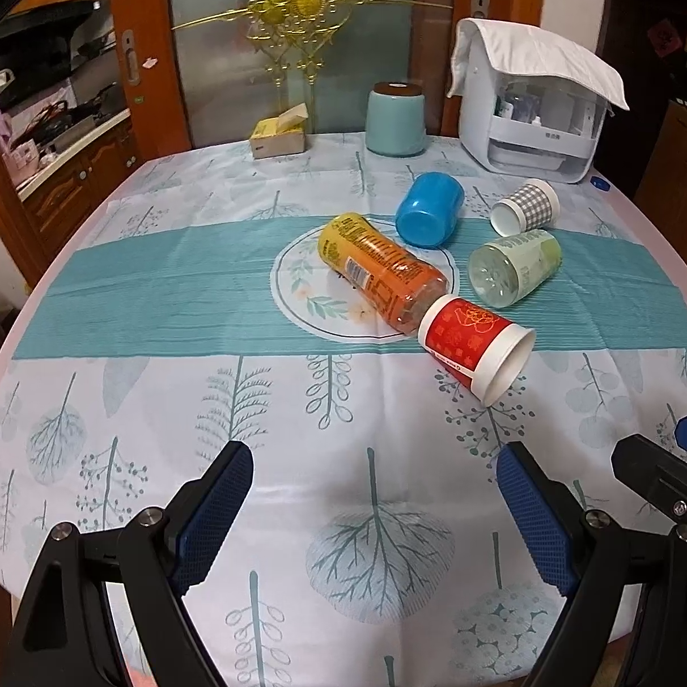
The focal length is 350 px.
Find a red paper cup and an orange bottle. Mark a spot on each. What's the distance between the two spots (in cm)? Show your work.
Red paper cup: pixel (473, 347), depth ~ 24.5 cm
Orange bottle: pixel (382, 270), depth ~ 29.0 cm
Gap in the image plane ~ 9.2 cm
Depth gap = 29.0 - 24.5 = 4.5 cm
Total distance = sqrt(gap in the image plane**2 + depth gap**2) = sqrt(9.2**2 + 4.5**2) = 10.2 cm
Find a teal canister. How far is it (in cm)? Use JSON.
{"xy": [395, 119], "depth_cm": 51.1}
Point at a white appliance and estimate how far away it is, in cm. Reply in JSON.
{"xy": [535, 122], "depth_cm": 45.8}
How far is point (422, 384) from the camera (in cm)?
28.9
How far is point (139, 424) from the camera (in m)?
0.25
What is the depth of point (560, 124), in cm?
47.7
